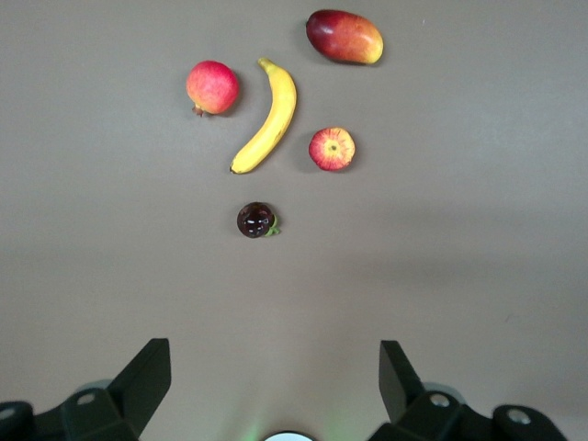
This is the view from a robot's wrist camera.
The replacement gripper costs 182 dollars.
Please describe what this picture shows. The picture shows a banana and several other pieces of produce, mostly red or dark in colour, resting on a plain grey surface, with the black fingers of a gripper visible at the lower edge.
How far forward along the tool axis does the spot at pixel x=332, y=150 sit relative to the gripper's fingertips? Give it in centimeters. 39.2 cm
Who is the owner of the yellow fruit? The photo does not show who owns the yellow fruit, so this cannot be determined.
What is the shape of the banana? The banana has a long, curved shape.
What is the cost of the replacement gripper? The replacement gripper costs 182 dollars.
